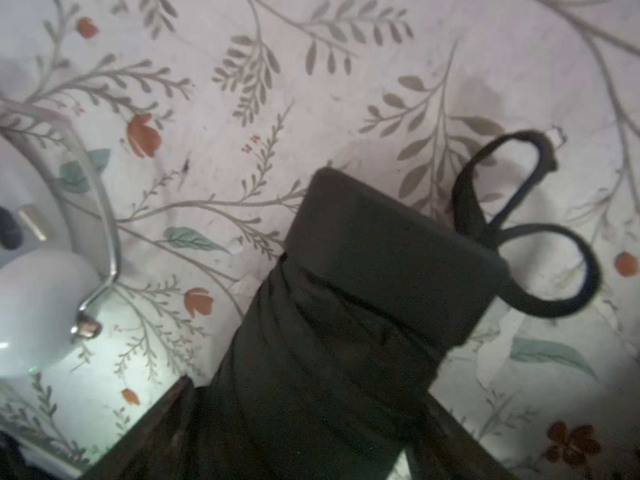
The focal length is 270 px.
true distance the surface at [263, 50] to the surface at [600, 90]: 9 centimetres
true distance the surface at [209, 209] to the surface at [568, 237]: 11 centimetres
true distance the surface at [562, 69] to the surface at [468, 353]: 8 centimetres
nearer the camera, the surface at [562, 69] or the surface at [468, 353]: The surface at [562, 69]
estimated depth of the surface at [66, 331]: 7 centimetres
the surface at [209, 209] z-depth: 9 centimetres
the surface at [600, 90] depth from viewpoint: 7 centimetres
